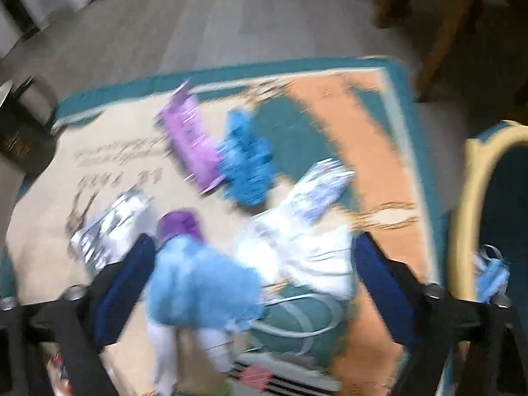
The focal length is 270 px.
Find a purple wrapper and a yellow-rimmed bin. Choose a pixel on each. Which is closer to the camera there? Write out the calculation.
Purple wrapper: at (193, 138), depth: about 24.2 cm
Yellow-rimmed bin: at (473, 186), depth: about 15.6 cm
Depths: 15.6 < 24.2
Closer to the camera: yellow-rimmed bin
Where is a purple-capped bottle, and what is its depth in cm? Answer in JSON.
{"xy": [177, 223], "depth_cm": 19.6}
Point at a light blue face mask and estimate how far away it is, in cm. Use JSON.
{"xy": [201, 290], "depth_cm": 14.3}
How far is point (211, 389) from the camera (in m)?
0.15
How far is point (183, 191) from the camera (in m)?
0.24
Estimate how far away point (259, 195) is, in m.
0.20
